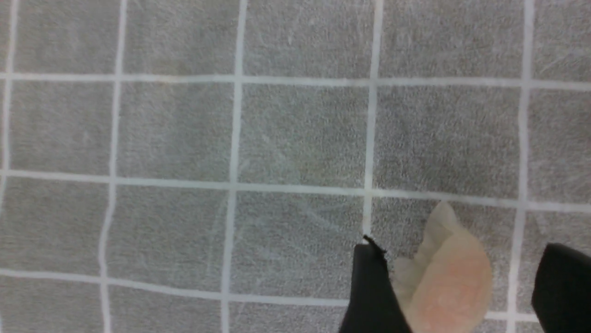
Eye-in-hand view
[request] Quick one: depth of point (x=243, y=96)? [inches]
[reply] Around 6 inches.
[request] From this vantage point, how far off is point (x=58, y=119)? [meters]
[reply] Point (x=58, y=119) sits about 0.16 meters away.
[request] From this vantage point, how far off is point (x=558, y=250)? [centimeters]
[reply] It's 13 centimeters away.
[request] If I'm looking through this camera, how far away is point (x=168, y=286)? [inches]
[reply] It's roughly 6 inches from the lens.
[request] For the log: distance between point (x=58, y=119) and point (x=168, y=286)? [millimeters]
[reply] It's about 78 millimeters.
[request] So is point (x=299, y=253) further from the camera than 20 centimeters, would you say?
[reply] Nope.
